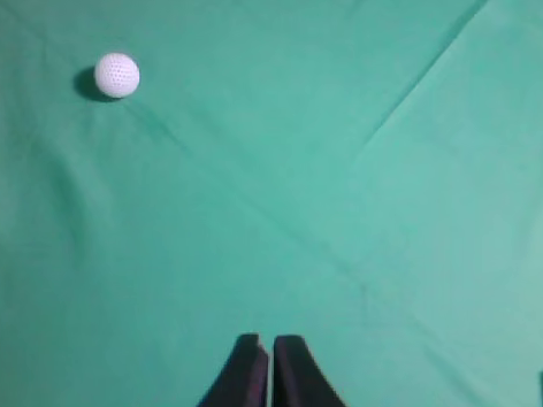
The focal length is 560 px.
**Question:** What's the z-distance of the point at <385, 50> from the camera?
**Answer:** Around 0.556 meters.

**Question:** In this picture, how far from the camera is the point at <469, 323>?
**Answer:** Around 0.447 meters.

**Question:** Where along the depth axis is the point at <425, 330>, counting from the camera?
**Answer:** Roughly 0.448 meters from the viewpoint.

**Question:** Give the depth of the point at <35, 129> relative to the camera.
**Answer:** It's roughly 0.550 meters from the lens.

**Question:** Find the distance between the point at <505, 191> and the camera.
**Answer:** About 0.489 meters.

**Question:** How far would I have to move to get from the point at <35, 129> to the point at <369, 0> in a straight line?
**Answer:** That's roughly 0.358 meters.

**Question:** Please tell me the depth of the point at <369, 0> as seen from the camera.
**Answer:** Approximately 0.581 meters.

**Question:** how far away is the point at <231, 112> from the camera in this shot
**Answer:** Depth: 0.544 meters.

